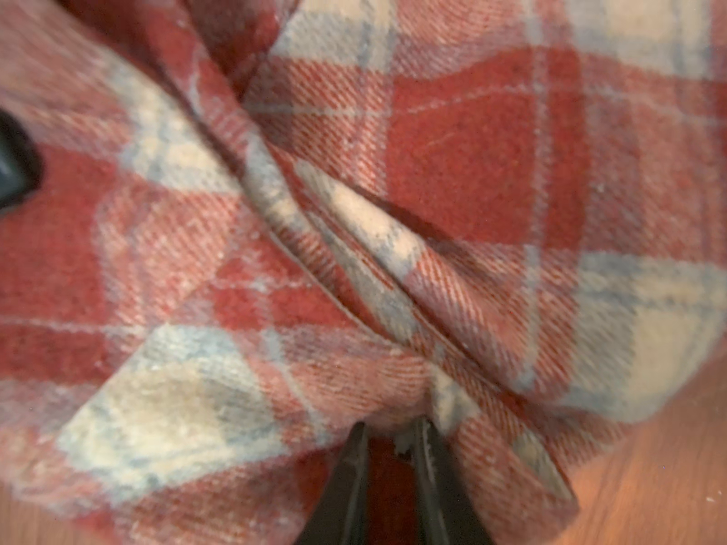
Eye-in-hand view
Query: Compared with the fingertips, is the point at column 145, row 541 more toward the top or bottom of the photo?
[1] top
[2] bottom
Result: 2
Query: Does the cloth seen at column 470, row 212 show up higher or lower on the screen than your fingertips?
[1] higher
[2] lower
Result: 1
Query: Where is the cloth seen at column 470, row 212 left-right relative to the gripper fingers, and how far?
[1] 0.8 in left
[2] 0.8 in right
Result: 2
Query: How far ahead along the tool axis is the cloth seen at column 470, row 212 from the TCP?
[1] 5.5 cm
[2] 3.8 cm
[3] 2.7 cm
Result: 3
